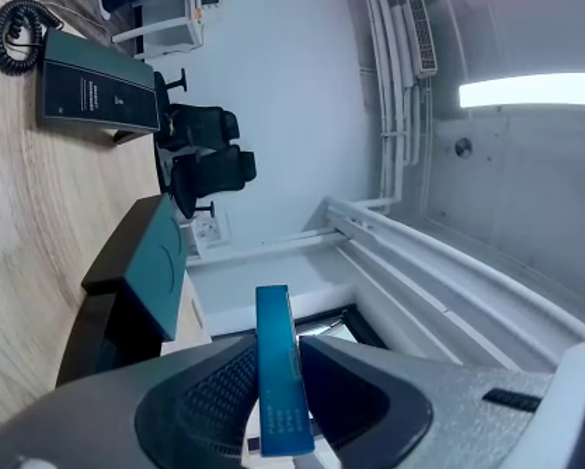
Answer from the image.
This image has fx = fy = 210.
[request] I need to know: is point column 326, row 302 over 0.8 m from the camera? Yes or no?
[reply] yes
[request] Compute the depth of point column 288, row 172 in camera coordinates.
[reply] 2.51 m
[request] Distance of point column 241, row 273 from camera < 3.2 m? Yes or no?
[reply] yes
